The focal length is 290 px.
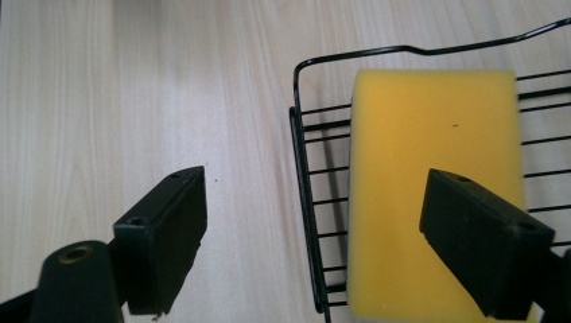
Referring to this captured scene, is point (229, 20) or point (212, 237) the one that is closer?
point (212, 237)

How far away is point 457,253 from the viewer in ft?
0.251

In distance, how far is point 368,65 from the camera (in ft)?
0.683

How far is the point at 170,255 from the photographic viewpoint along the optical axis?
0.071 metres

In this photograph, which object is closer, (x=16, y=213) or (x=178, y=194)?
(x=178, y=194)

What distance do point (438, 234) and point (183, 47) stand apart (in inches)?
8.66

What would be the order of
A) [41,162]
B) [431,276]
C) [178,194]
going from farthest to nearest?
[41,162], [431,276], [178,194]

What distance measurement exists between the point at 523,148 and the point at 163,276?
0.219 meters

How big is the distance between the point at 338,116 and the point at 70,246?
171 mm

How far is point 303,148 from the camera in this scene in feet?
0.527

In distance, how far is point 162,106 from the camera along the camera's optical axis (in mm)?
222

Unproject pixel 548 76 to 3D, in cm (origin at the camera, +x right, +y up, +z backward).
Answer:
(17.4, 5.6, -19.2)

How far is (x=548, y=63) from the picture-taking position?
19.3 centimetres

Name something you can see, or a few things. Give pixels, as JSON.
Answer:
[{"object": "sponge", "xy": [431, 163]}]

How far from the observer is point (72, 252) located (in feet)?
0.204

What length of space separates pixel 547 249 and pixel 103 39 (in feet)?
0.971

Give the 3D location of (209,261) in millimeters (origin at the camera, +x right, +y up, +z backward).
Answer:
(-51, -68, -197)

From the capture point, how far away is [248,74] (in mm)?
218
